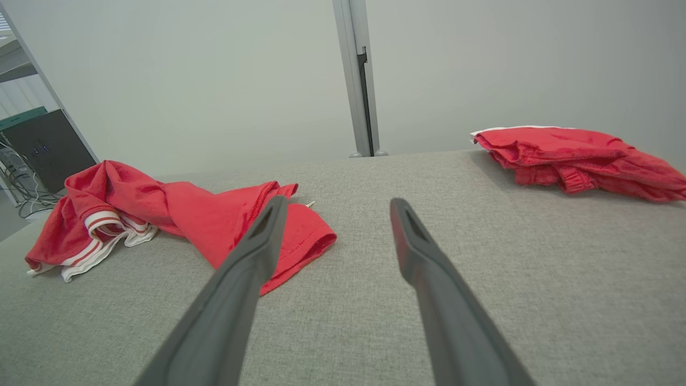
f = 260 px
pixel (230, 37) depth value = 62 centimetres
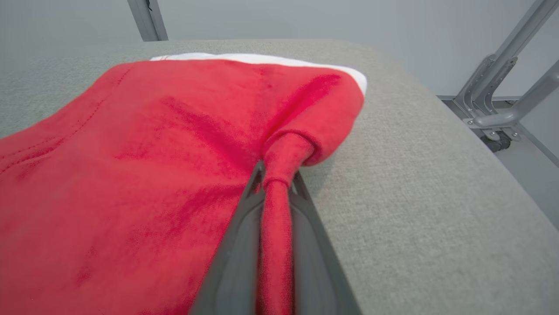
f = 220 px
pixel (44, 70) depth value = 20 centimetres
